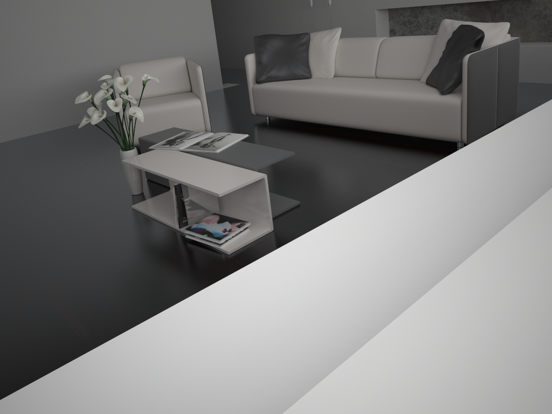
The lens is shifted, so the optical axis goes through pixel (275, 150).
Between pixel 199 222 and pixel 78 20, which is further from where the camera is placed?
pixel 78 20

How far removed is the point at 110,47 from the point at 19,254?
3.74 metres

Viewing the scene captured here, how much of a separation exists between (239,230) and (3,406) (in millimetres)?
2085

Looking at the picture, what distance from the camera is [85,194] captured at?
10.7ft

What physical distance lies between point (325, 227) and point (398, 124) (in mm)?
3134

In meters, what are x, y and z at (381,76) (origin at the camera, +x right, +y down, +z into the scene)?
(0.93, -0.65, 4.20)

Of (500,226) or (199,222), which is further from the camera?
(199,222)

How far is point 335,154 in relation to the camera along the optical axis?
349 cm

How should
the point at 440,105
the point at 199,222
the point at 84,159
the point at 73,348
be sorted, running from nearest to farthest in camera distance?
the point at 73,348 → the point at 199,222 → the point at 440,105 → the point at 84,159

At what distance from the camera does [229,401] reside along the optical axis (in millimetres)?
316

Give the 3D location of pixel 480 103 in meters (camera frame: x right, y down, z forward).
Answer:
(1.39, -0.32, 3.23)

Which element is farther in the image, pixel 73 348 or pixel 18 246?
pixel 18 246

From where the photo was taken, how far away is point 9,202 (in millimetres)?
3288

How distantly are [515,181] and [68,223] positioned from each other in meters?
2.73

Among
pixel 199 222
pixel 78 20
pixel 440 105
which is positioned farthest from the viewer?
pixel 78 20

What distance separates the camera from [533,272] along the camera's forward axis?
1.03 ft

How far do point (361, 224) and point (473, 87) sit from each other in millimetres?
2890

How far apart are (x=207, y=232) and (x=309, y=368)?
6.93 feet

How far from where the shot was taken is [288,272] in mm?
458

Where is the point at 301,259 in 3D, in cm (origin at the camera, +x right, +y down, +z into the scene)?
(3, 11, 48)

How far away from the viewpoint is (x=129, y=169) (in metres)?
3.08

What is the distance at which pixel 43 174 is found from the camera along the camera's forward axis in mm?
3817

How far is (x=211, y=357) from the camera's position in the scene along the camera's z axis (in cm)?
36
